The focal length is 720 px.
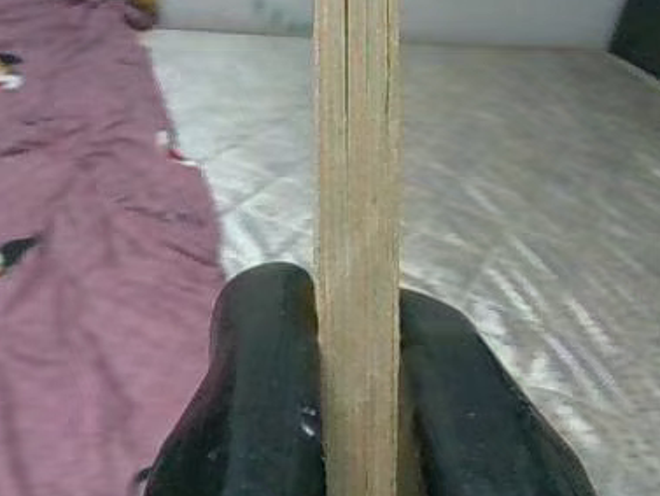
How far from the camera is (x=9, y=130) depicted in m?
0.89

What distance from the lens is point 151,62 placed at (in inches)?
47.56

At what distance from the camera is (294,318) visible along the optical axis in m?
0.08

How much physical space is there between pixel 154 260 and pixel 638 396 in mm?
493

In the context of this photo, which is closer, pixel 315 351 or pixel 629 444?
pixel 315 351

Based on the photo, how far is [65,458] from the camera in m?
0.50

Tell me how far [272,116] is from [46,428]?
27.57 inches

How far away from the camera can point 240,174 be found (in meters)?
0.94

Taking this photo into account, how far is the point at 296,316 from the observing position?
8.0cm

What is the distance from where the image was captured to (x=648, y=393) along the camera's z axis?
0.71 metres

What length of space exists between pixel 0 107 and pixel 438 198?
60.0 cm

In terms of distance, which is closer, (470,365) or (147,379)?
(470,365)

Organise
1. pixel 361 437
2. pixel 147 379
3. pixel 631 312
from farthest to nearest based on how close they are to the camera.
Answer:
1. pixel 631 312
2. pixel 147 379
3. pixel 361 437

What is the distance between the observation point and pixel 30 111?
37.09 inches

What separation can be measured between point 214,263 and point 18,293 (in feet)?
0.64

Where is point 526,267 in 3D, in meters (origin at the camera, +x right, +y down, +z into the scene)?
(0.234, 0.023, 0.865)

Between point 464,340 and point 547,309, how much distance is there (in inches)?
29.74

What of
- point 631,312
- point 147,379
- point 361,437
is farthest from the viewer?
point 631,312

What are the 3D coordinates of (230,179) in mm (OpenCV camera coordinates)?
(-131, -89, 925)

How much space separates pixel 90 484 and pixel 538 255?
61.0cm

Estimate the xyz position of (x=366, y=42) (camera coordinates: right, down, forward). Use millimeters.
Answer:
(4, -23, 79)

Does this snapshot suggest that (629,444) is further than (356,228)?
Yes

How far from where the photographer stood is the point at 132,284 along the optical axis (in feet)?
2.22
